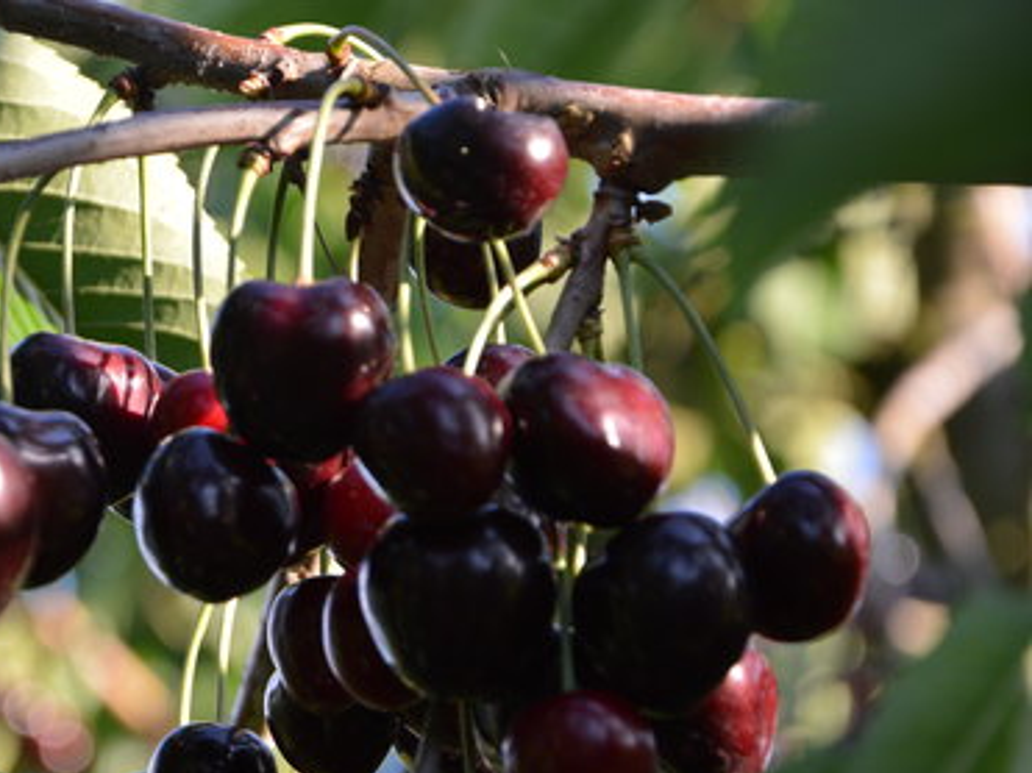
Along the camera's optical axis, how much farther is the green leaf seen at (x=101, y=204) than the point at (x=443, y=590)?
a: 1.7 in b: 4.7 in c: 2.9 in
b
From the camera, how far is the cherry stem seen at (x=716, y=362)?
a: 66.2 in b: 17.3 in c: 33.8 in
b
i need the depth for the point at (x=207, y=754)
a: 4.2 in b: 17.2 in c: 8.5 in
b
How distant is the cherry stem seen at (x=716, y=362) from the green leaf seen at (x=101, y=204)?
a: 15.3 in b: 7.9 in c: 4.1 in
c
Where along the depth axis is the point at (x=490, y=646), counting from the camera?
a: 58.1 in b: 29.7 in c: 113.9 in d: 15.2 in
d
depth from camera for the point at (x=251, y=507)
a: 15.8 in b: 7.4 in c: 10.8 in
a
